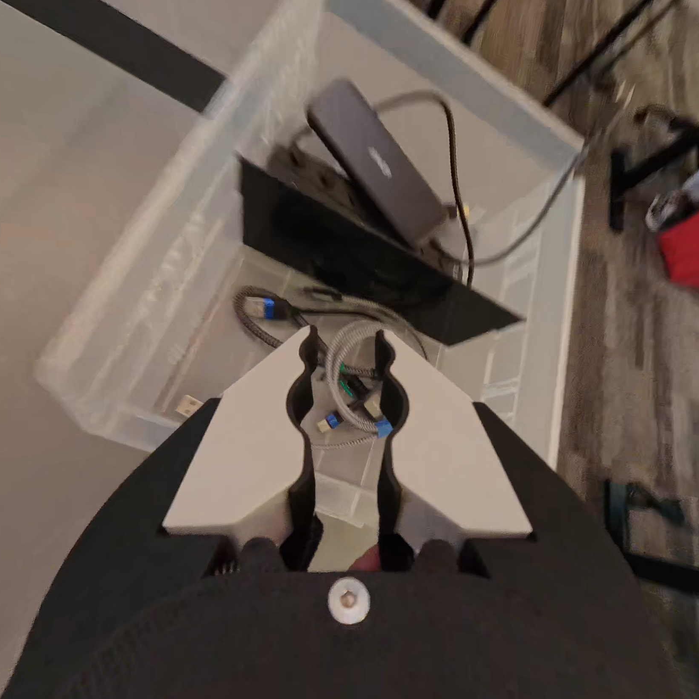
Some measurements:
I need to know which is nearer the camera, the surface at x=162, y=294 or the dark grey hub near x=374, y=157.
The surface at x=162, y=294
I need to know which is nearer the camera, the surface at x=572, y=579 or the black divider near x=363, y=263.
The surface at x=572, y=579
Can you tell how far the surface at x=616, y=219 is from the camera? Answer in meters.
1.809m
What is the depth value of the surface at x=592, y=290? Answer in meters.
1.618m
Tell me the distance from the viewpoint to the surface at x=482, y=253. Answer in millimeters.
310mm
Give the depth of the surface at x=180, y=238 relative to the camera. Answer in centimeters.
15.5cm
